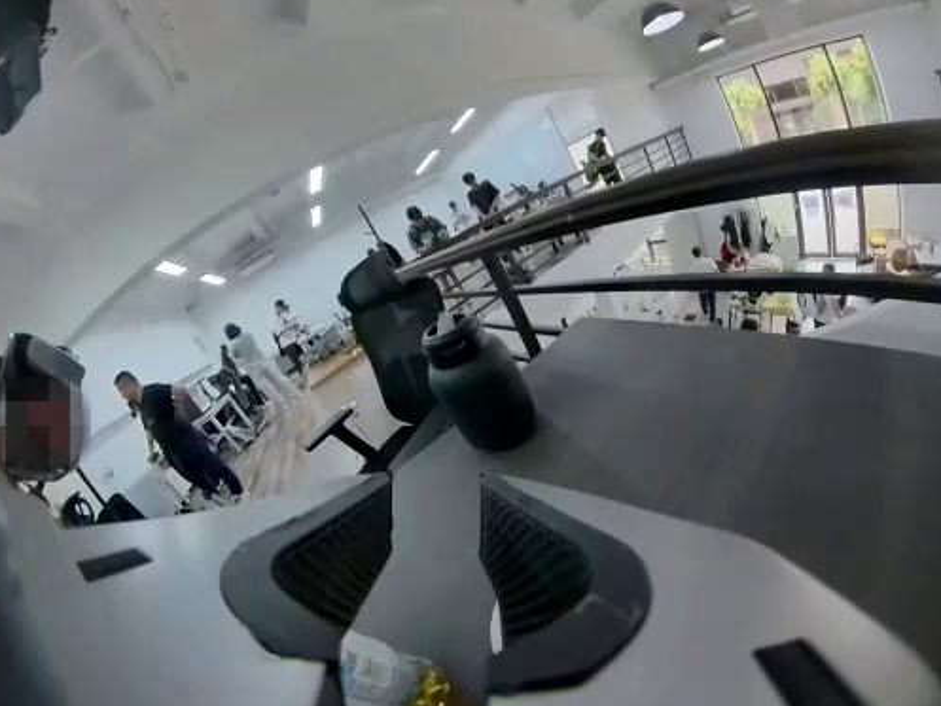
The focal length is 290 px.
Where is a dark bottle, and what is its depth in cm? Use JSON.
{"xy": [479, 375], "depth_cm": 37.4}
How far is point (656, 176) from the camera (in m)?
0.365
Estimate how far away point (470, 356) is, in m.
0.377
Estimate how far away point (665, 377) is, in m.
0.346
